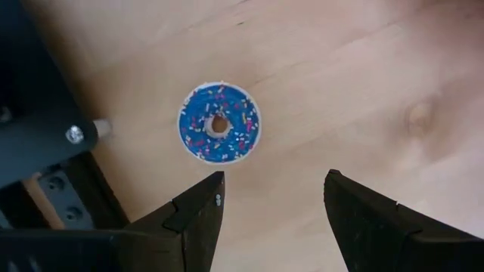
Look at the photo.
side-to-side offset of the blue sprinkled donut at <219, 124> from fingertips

2.4 centimetres to the left, approximately.

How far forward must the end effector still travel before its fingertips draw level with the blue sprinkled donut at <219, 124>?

Around 3.5 centimetres forward.

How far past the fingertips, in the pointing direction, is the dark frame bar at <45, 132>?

About 2.1 centimetres, forward only.

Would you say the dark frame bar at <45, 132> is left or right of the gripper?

From what I can see, left.

